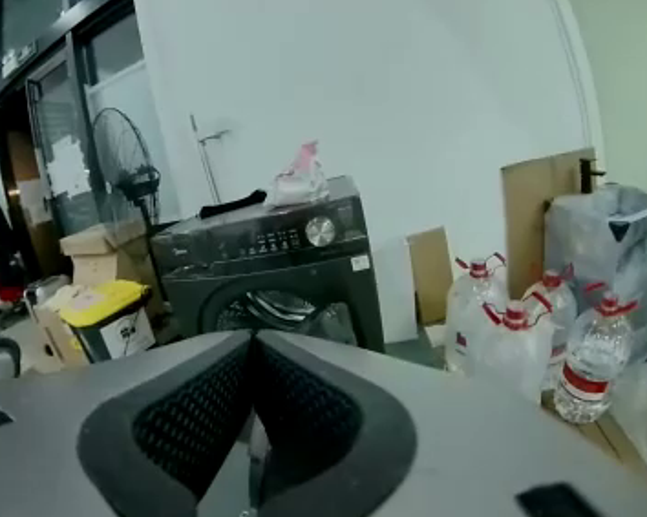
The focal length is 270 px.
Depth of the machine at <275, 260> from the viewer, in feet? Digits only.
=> 2
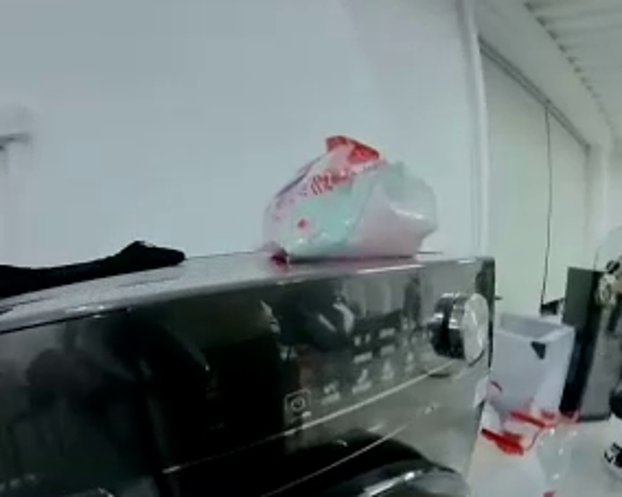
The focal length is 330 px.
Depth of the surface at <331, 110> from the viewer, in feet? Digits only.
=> 4
